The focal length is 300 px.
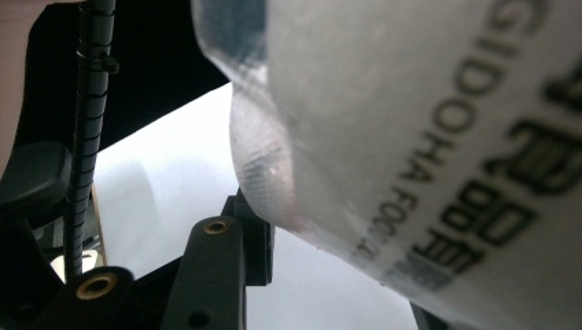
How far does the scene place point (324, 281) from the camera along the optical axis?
213mm

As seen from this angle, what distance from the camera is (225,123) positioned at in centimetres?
36.2

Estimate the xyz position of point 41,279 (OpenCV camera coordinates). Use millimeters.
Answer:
(-243, 112, 289)

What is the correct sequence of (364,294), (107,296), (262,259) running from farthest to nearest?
1. (364,294)
2. (262,259)
3. (107,296)

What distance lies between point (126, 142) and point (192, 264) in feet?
1.229

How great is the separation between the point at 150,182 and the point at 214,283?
0.300m

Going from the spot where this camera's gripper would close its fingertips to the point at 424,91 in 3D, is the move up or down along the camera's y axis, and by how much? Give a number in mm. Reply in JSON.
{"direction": "up", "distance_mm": 16}

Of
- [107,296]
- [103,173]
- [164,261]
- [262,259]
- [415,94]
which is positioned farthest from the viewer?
[103,173]

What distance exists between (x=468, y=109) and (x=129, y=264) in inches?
11.74

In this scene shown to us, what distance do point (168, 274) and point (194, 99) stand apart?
0.378m

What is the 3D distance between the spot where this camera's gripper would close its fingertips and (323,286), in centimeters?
12.7

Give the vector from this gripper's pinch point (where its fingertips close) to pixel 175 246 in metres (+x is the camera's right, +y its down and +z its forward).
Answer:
(-0.112, 0.067, 0.153)

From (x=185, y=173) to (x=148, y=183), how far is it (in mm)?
44

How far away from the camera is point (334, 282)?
0.689 ft

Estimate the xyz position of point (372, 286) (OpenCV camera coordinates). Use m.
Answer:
(0.056, 0.083, 0.202)

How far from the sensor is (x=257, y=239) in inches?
3.49

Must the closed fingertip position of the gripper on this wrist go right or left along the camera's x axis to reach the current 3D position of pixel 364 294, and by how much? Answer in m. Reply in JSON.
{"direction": "right", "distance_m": 0.041}

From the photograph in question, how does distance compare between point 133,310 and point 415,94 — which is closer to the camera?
point 415,94

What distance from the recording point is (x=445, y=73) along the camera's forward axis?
38 millimetres

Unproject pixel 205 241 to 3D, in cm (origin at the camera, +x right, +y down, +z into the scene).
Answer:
(-2.2, 1.9, 7.6)

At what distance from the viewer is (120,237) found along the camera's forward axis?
0.290 m

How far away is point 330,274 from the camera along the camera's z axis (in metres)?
0.214

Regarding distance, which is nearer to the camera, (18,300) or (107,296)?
(107,296)

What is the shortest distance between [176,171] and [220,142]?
2.27 inches

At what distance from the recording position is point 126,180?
13.37 inches

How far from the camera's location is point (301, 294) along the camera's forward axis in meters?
0.210

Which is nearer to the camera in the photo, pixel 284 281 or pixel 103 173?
pixel 284 281
